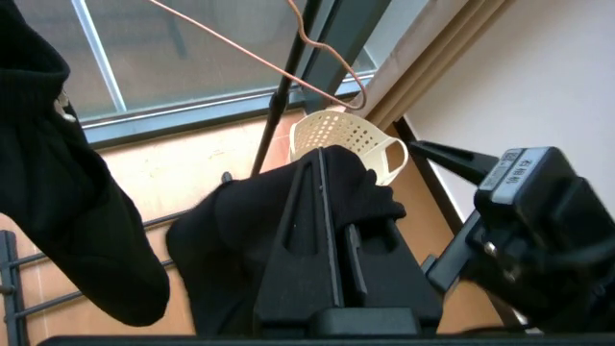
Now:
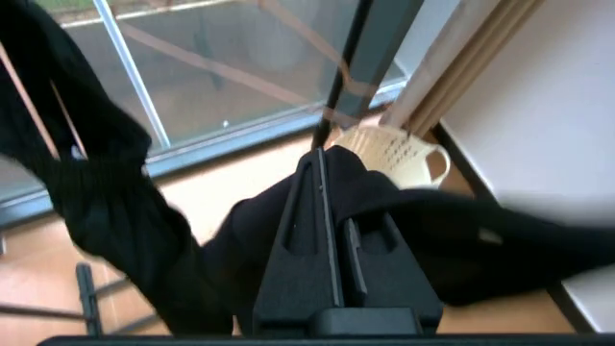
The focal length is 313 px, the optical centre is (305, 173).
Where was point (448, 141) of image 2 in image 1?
[408, 136]
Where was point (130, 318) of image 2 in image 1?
[59, 292]
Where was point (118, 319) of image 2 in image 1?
[44, 293]
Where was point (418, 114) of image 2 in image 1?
[383, 107]
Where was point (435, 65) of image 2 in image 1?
[404, 57]
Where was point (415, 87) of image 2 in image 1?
[383, 78]
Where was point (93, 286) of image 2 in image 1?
[17, 256]
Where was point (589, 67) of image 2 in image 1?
[542, 77]
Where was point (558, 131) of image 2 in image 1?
[510, 135]
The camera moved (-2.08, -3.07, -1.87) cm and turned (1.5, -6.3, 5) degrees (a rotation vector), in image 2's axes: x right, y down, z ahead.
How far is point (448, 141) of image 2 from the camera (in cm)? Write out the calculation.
Match in image 1: (408, 136)
Lens distortion: small
Corrected for the turn = (408, 136) rotated by (-1.5, 6.3, -5) degrees = (444, 132)
Parallax in y = 132 − 141 = -9 px, too small to triangulate
Depth by eye ≈ 147.2 cm
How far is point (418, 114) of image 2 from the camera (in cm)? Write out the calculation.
Match in image 1: (383, 107)
Lens distortion: small
Corrected for the turn = (383, 107) rotated by (-1.5, 6.3, -5) degrees = (414, 105)
Parallax in y = 105 − 114 = -9 px, too small to triangulate
Depth by eye ≈ 108.5 cm
